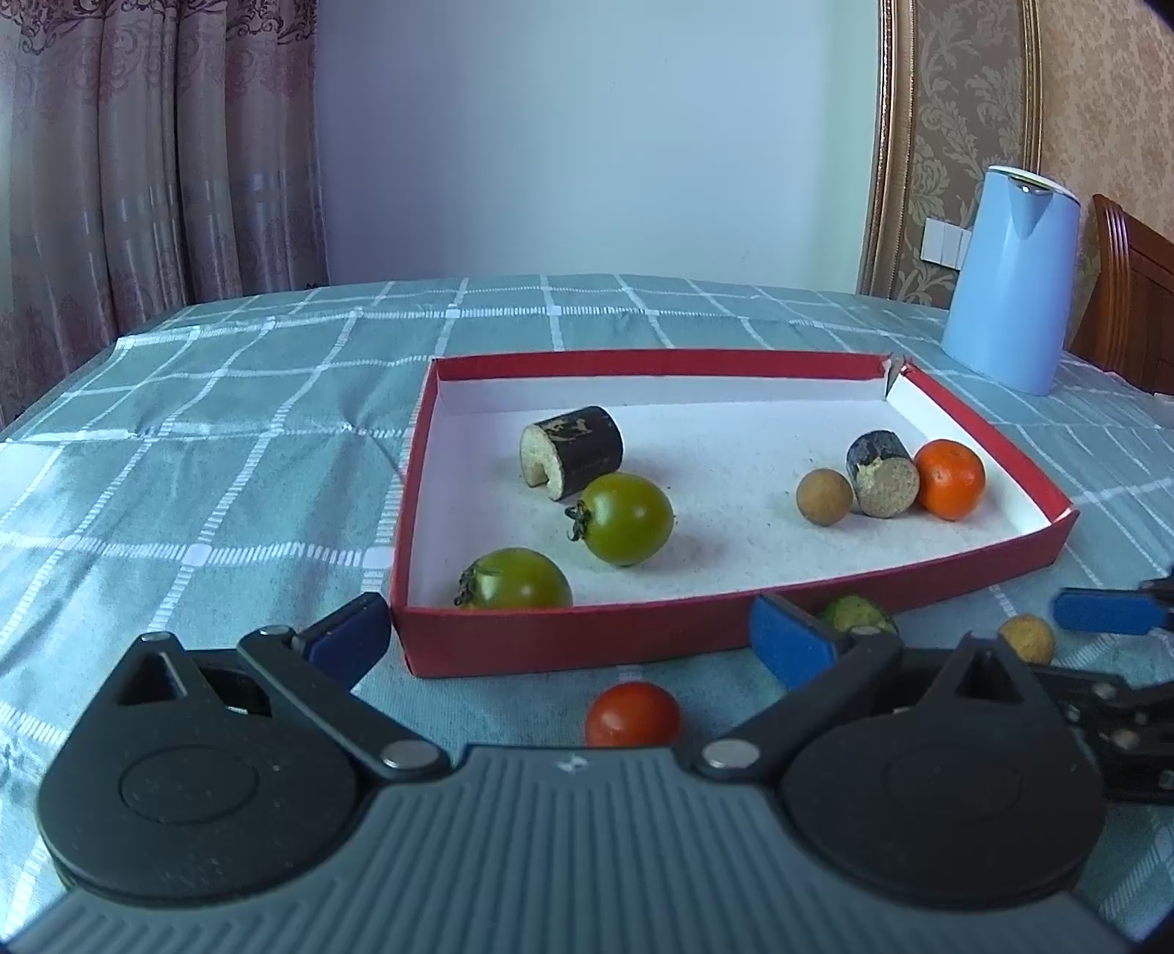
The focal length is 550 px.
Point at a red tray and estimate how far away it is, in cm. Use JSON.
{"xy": [727, 428], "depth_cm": 30.4}
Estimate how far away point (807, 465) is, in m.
0.28
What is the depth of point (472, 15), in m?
0.86
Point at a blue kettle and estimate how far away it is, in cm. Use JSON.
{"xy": [1012, 296], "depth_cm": 40.4}
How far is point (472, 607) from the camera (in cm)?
15.5
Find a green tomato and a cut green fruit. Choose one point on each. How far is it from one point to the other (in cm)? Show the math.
Green tomato: pixel (621, 514), depth ≈ 19.4 cm
Cut green fruit: pixel (850, 610), depth ≈ 14.9 cm
Gap across the image ≈ 7.3 cm
Depth gap = 19.4 − 14.9 = 4.5 cm
Total distance = √(gap across the image² + depth gap²) = √(7.3² + 4.5²) = 8.6 cm
